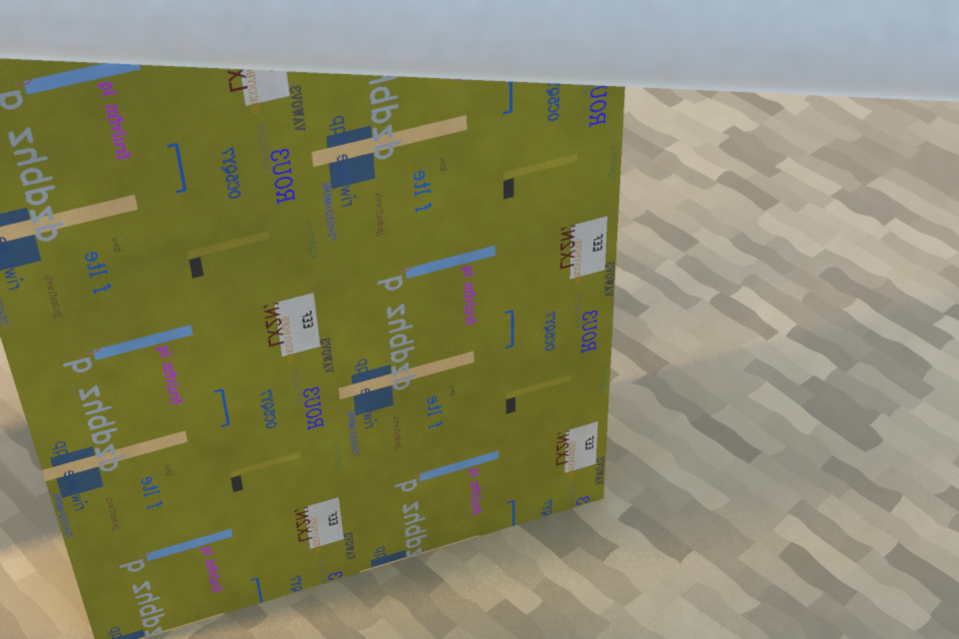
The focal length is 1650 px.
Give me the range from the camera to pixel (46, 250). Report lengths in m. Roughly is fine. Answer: 0.49
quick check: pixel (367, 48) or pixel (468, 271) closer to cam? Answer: pixel (367, 48)
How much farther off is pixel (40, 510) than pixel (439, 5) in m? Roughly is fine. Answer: 0.36
